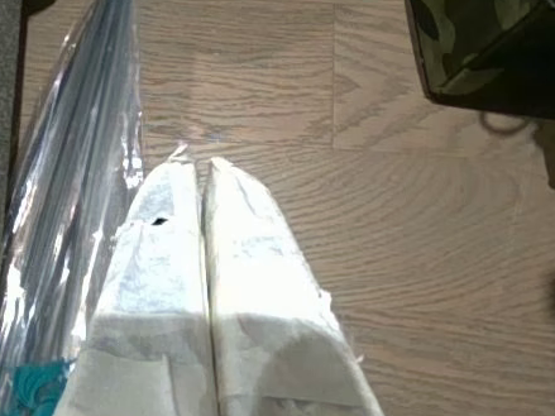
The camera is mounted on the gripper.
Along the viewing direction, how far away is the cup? No cup in this image.
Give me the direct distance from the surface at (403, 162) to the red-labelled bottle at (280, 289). Red-labelled bottle not visible.
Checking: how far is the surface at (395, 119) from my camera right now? 738 mm.
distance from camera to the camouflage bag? 694 mm.
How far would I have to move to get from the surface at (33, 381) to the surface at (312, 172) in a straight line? 295 mm.
